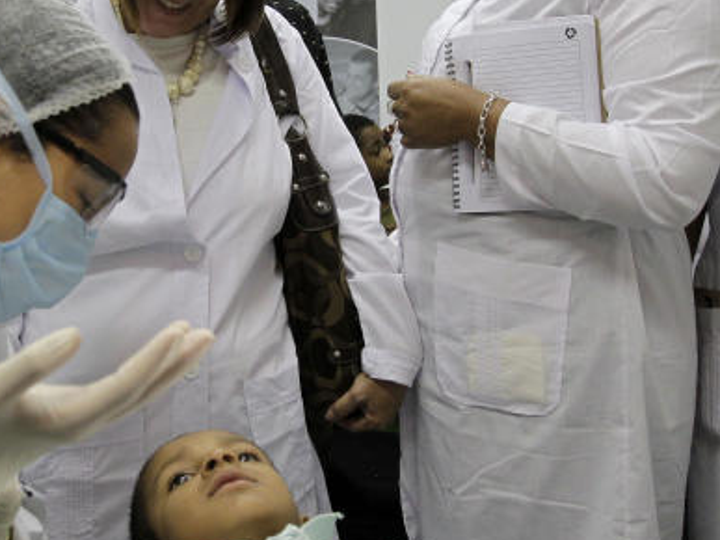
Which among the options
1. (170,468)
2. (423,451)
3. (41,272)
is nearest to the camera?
(41,272)

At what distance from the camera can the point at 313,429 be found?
1.88 meters

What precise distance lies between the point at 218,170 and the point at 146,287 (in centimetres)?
23

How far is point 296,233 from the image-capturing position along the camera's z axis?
1.83 meters

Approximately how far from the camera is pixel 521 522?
5.91 feet

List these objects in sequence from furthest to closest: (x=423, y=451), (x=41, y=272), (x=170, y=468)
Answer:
(x=423, y=451), (x=170, y=468), (x=41, y=272)

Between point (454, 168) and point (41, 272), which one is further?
point (454, 168)

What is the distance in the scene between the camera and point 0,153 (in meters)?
1.09

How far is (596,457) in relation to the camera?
176 centimetres

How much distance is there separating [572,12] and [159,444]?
95 centimetres

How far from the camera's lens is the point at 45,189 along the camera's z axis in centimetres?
110

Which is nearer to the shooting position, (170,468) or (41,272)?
(41,272)

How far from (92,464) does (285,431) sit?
0.31 m

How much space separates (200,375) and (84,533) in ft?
0.99

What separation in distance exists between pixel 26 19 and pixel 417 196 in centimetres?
93

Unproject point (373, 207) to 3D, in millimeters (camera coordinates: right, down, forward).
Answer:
(20, -109, 1908)

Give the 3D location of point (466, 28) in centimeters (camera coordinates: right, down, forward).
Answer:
(18, -42, 191)

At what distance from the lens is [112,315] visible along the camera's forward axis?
1678mm

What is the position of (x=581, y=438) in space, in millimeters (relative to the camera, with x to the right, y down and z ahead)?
(335, 256, 1756)

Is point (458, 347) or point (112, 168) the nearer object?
point (112, 168)

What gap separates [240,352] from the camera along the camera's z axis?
1.73 m

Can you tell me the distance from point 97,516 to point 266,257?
0.49 metres

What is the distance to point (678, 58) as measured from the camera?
65.5 inches
